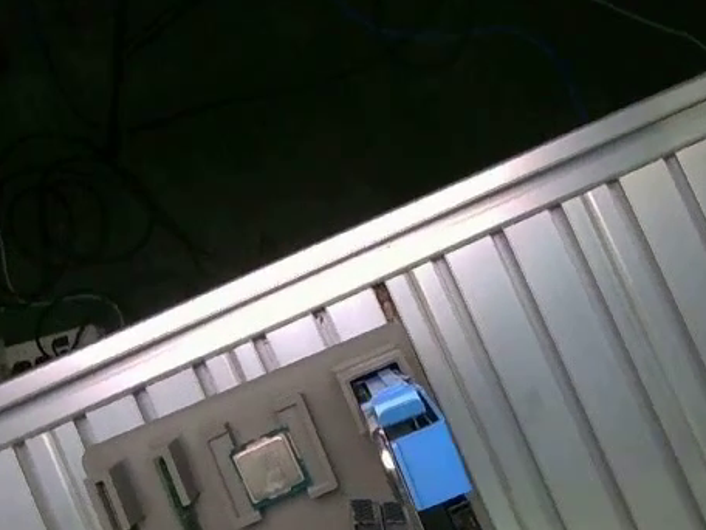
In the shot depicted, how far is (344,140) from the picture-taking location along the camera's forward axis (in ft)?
4.012

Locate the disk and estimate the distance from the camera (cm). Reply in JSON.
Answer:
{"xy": [411, 448], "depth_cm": 21.1}

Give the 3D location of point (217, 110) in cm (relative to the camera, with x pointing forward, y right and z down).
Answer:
(122.0, -26.9, -30.5)

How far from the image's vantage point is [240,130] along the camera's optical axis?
47.97 inches

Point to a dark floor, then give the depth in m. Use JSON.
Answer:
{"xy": [233, 51], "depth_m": 1.230}

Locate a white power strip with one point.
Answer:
(39, 354)

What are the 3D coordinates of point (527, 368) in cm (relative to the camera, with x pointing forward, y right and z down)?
(37.3, 10.6, 6.3)

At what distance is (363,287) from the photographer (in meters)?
0.375

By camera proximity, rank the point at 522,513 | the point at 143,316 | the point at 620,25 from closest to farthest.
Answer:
1. the point at 522,513
2. the point at 143,316
3. the point at 620,25

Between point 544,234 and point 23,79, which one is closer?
point 544,234

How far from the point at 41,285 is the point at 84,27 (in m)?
0.524

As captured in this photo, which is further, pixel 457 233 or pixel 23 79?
pixel 23 79

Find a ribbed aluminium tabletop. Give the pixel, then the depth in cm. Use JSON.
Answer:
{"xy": [651, 312], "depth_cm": 37.8}

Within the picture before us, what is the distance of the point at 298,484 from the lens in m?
0.344

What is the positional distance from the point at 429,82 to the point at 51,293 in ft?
2.810

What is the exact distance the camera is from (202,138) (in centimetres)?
121.5

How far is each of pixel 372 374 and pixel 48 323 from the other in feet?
3.404

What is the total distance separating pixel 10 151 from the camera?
1209mm

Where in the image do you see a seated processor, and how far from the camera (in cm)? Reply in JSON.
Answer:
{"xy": [267, 468], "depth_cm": 34.3}

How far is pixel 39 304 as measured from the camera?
1.185 m

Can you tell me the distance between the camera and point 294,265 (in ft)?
1.228

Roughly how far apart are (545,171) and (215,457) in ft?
0.867
